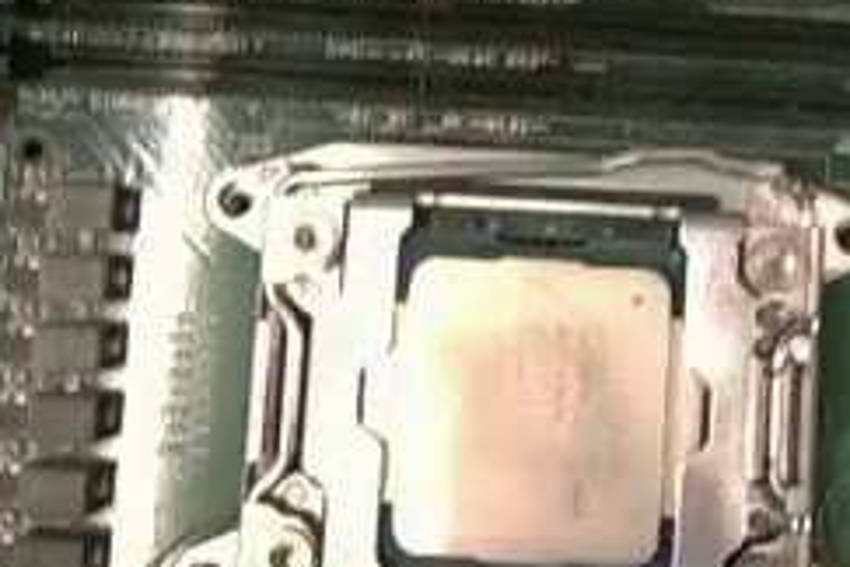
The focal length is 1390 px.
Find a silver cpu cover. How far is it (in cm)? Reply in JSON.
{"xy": [540, 358], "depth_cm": 20.1}
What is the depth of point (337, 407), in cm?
20.2
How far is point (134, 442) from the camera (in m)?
0.21
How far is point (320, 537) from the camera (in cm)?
20.2
